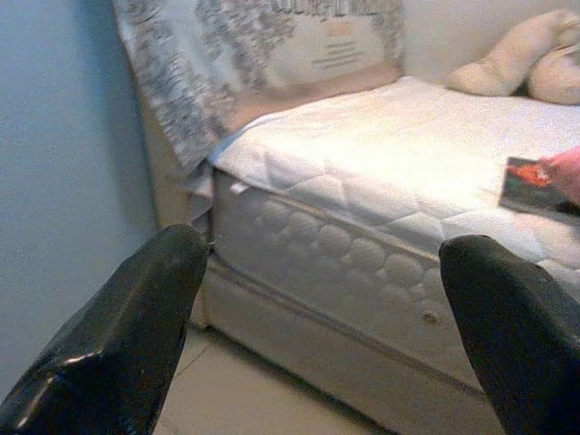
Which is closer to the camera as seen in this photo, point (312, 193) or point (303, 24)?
point (312, 193)

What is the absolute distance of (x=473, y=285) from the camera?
0.09m

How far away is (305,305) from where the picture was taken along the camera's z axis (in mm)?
793

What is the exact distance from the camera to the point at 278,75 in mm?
1014

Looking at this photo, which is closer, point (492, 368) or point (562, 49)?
point (492, 368)

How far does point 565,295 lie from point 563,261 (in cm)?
56.8

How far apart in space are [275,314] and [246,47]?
25.56 inches

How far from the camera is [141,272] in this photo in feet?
0.24

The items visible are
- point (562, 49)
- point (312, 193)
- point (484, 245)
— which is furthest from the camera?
point (562, 49)

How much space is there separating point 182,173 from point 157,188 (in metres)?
0.14

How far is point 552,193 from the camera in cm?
60.8

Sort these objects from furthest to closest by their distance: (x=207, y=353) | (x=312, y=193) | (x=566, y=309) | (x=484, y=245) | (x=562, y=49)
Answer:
(x=562, y=49) > (x=207, y=353) > (x=312, y=193) > (x=484, y=245) > (x=566, y=309)

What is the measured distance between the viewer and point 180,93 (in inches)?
29.04

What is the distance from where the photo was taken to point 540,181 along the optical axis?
0.64m

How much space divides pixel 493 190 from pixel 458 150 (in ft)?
0.68

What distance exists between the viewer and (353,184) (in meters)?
0.68

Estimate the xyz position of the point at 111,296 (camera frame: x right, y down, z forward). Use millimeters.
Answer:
(-33, 14, 68)

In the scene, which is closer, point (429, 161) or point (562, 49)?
point (429, 161)

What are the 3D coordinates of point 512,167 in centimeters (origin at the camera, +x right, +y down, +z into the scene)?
(42.3, -10.1, 70.4)

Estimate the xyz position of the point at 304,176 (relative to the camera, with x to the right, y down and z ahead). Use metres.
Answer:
(0.022, -0.085, 0.723)

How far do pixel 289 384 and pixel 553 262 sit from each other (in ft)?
2.10

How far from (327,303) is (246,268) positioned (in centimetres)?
20.5

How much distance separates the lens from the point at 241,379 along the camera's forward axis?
0.91m
